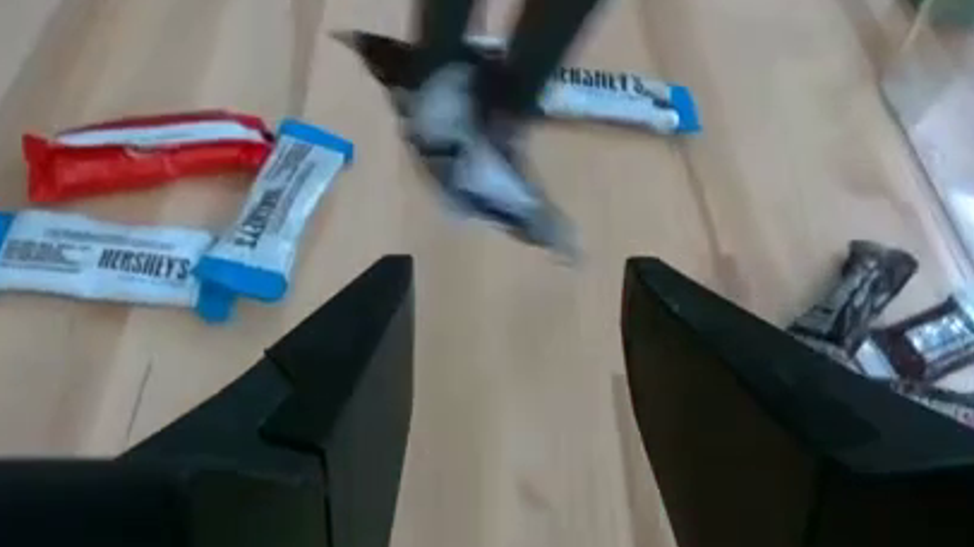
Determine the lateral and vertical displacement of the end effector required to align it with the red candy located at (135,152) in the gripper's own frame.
14.0 cm left, 4.6 cm down
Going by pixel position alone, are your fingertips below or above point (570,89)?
below
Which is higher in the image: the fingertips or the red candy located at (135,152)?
the red candy located at (135,152)
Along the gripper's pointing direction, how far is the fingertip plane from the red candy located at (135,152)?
19.1 cm
